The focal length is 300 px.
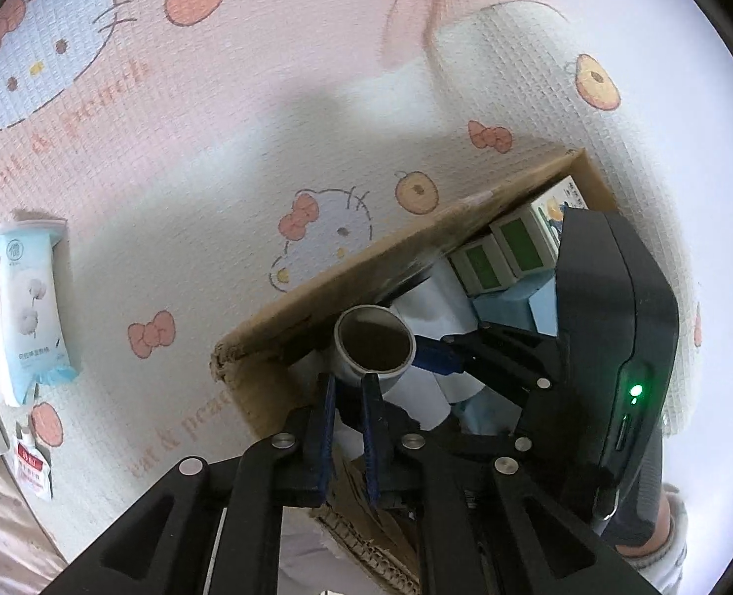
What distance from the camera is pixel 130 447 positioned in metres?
0.203

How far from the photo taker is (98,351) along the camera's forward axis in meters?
0.206

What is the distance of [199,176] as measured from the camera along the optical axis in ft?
0.855

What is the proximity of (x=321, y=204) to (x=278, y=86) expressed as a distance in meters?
0.157

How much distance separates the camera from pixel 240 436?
0.245m

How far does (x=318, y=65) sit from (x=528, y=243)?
0.302m

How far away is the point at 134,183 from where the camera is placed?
9.22 inches

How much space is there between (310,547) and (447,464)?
30.4 centimetres

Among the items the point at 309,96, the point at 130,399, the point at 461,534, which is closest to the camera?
the point at 461,534

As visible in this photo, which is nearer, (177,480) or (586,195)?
(177,480)

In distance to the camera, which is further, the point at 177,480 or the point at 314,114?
the point at 314,114

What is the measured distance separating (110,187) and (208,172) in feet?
0.386

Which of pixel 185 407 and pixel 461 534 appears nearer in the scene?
pixel 461 534

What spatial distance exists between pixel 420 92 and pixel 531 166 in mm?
166

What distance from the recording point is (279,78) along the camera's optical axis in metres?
0.266

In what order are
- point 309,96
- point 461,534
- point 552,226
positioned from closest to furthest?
point 461,534
point 552,226
point 309,96

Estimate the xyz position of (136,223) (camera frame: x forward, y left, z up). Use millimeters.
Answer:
(235, 231, 77)

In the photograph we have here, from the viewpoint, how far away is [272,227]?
0.281m

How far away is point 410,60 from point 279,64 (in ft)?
0.524

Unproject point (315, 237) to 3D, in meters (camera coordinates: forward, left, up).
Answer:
(0.294, 0.050, 0.060)

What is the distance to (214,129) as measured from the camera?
0.865 feet

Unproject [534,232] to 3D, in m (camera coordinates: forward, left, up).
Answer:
(0.181, -0.115, 0.045)

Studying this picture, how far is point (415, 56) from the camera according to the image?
28.2 centimetres
